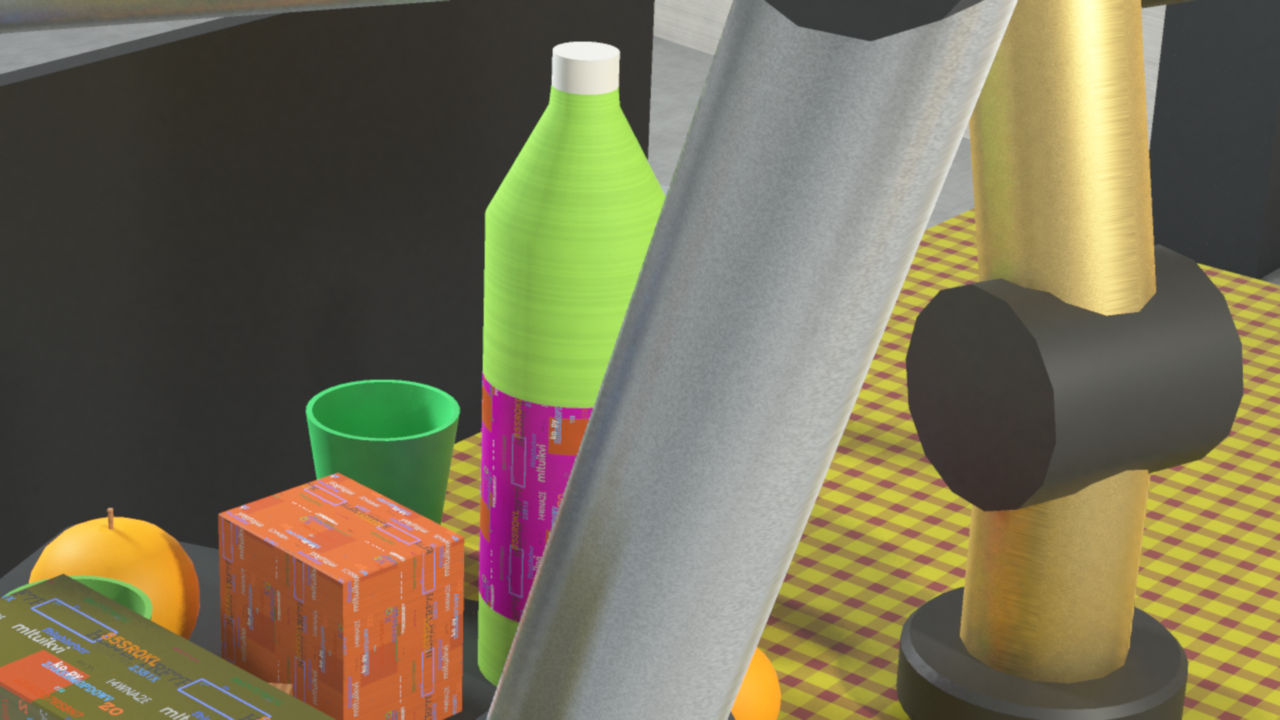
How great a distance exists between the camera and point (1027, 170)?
3.898 ft

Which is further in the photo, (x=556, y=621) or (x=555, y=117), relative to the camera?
(x=555, y=117)

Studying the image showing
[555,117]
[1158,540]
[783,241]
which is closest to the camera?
[783,241]

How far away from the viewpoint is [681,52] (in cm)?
496.6

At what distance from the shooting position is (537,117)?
207.0cm

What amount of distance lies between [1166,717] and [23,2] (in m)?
0.652

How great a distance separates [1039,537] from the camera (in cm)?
123.2

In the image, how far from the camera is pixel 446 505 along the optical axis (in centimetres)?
149.0

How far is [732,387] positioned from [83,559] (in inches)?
22.93

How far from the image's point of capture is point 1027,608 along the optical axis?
1247 mm

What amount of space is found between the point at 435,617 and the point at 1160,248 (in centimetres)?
37.8

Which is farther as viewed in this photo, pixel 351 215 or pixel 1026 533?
pixel 351 215

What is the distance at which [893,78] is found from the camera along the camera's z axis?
70.8 cm

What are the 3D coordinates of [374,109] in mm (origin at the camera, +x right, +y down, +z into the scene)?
(-189, -178, 1917)

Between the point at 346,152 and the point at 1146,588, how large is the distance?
0.726 meters

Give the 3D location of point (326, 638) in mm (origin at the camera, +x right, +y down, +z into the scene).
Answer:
(-142, 126, 1216)

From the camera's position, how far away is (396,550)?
122.7cm
